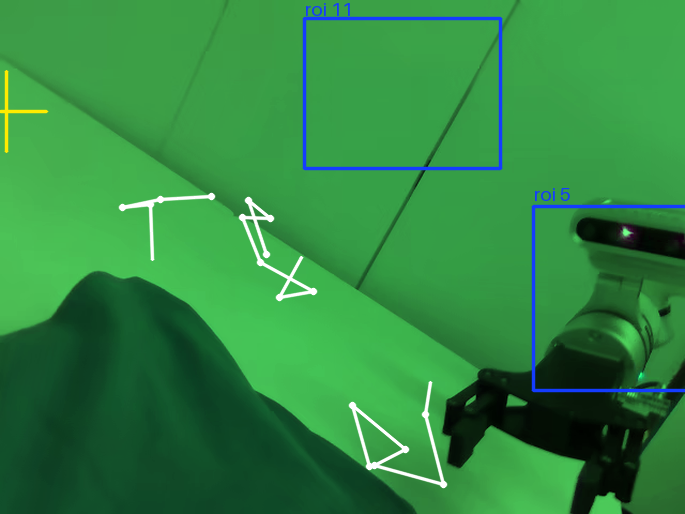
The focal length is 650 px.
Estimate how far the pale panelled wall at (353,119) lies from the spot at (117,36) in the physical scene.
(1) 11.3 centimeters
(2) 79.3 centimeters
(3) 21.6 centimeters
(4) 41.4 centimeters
(4) 41.4 centimeters

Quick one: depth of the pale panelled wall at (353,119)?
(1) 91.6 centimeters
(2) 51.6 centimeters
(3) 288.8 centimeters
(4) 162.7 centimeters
(1) 91.6 centimeters

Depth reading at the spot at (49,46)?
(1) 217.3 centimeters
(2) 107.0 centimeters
(2) 107.0 centimeters

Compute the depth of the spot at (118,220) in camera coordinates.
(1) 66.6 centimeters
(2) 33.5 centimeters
(1) 66.6 centimeters

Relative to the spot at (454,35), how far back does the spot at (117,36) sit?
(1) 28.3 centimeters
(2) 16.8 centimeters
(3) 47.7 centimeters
(2) 16.8 centimeters

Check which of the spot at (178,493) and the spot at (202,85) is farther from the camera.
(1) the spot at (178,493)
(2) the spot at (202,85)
(2) the spot at (202,85)

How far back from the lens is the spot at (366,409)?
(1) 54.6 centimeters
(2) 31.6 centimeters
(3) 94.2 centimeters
(1) 54.6 centimeters

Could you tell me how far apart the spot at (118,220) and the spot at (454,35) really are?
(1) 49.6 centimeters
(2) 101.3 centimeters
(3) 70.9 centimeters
(1) 49.6 centimeters

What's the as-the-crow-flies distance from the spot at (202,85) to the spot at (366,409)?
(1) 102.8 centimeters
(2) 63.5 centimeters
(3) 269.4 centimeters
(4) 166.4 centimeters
(2) 63.5 centimeters

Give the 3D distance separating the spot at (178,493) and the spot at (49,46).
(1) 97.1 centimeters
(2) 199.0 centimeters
(1) 97.1 centimeters

